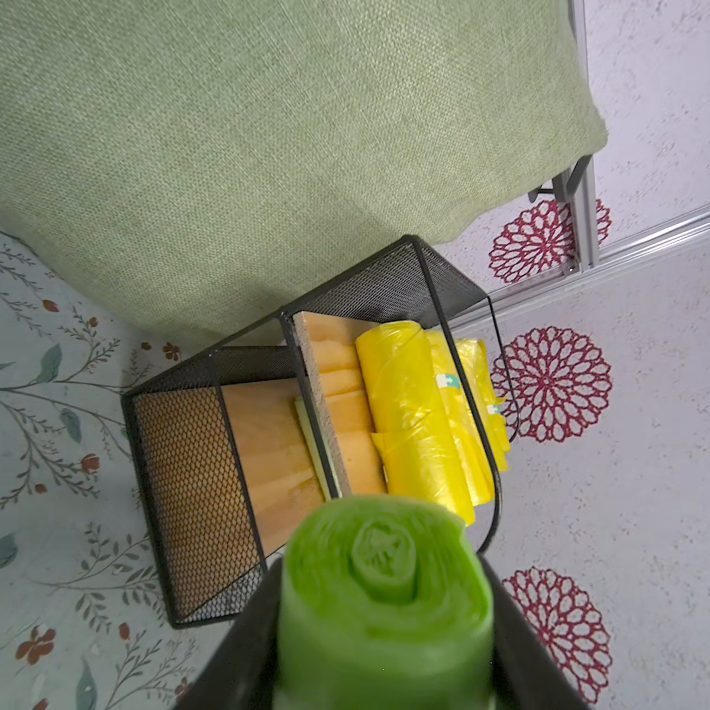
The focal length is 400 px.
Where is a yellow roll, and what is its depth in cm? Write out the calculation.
Location: (413, 439)
Endpoints: (373, 438), (448, 418)
Size in pixels = √((448 − 373)² + (438 − 418)²) = 78 px
Real size ≈ 5.0 cm
Distance = focal length × real size / size in pixels = 400 × 5.0 / 78 = 25.6 cm
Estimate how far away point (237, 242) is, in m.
0.245
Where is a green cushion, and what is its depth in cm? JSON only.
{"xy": [205, 149], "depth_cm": 20.2}
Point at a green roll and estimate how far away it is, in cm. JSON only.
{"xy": [386, 639], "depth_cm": 6.1}
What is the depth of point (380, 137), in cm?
22.7
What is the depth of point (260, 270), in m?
0.266
